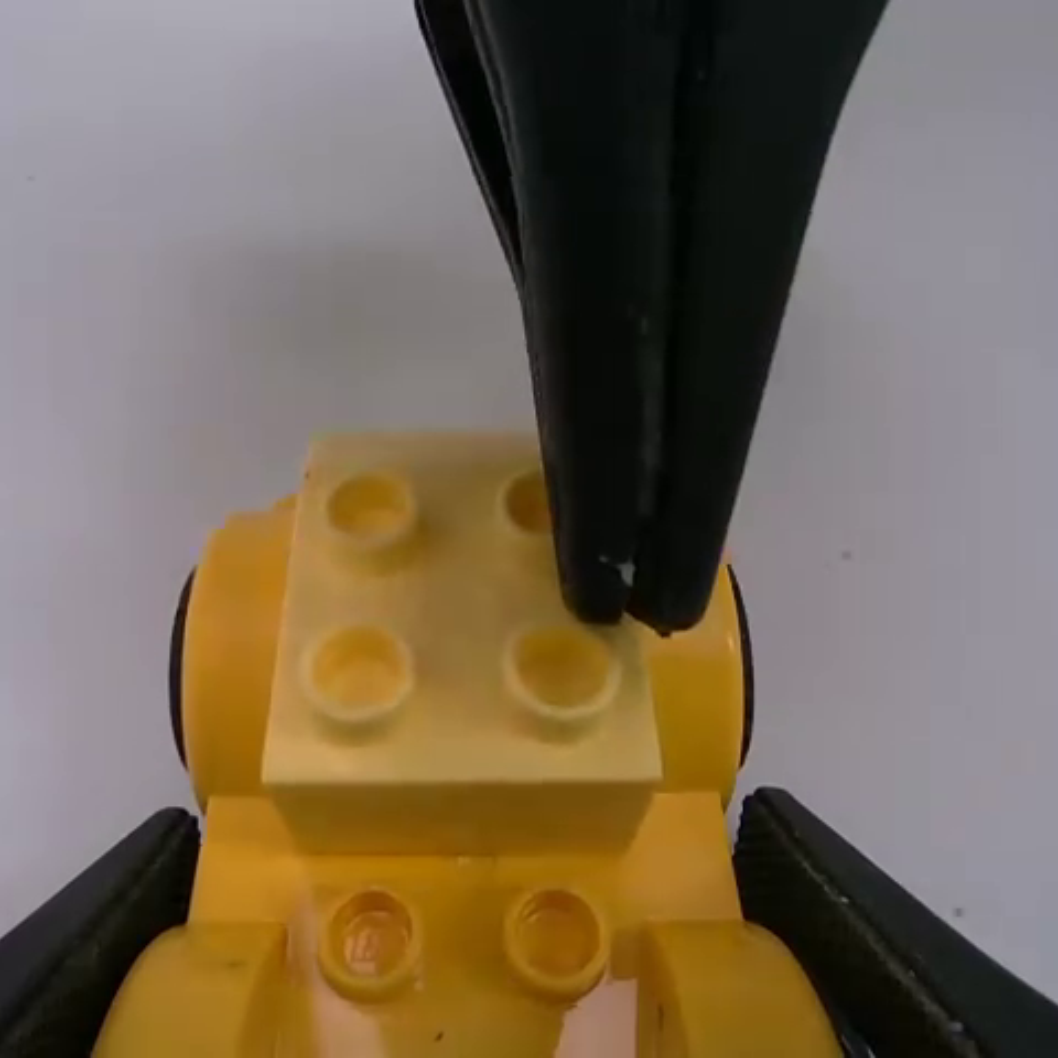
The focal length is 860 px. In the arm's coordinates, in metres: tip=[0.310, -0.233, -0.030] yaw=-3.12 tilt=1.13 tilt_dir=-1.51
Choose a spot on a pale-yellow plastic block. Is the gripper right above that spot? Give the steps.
Pale-yellow plastic block: at (448, 717)
Going straight down, the gripper lands at: (459, 849)
Error right in the picture ≈ 0.002 m
Error up in the picture ≈ -0.001 m
Picture right, in the arm's axes = (cos(yaw), sin(yaw)) = (cos(-3.12), sin(-3.12)) = (-1.000, -0.022)
Picture up, in the arm's axes = (-sin(yaw), cos(yaw)) = (0.022, -1.000)
Move = error right × picture right + error up × picture up = 0.002 × (-1.000, -0.022) + (-0.001) × (0.022, -1.000) = (-0.002, 0.001) m
Target = tip + move = (0.310, -0.233) + (-0.002, 0.001) = (0.308, -0.232) m
Distance to move = √((-0.002)² + 0.001²) = 0.002 m
Lined up (within 0.02 m)? 0.002 < 0.02, so yes
